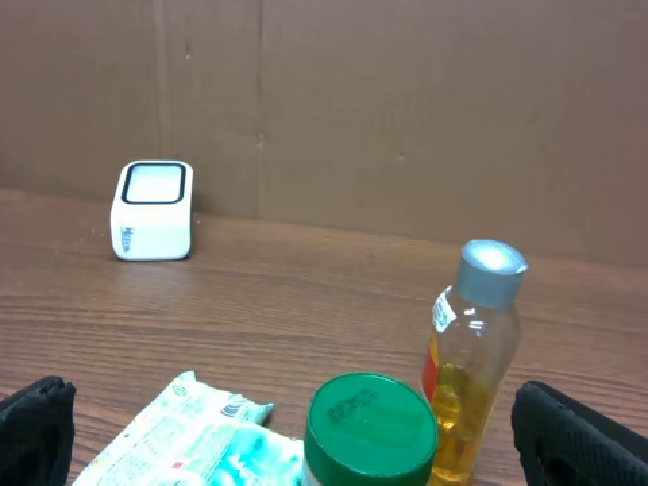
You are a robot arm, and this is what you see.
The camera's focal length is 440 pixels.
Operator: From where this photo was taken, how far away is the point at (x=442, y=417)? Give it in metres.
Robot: 0.231 m
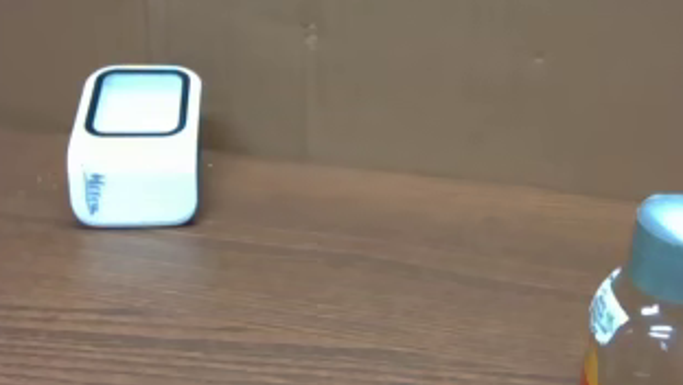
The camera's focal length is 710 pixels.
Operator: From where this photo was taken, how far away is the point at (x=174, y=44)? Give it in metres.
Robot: 0.642 m
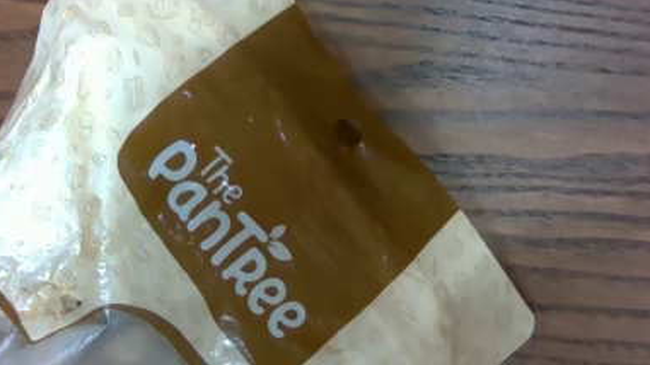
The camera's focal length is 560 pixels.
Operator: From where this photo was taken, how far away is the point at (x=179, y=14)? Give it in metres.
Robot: 0.135 m
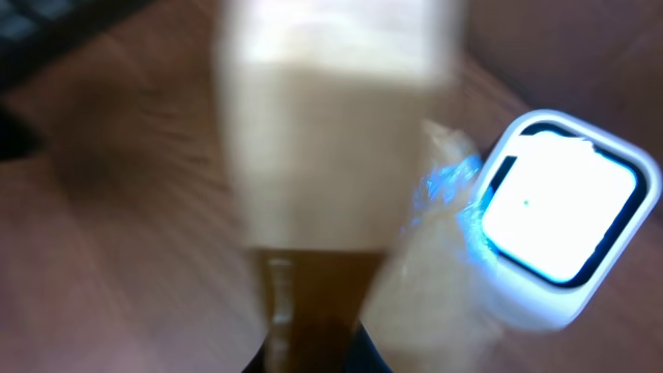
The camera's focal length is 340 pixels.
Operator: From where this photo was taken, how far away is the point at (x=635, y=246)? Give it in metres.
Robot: 0.252 m
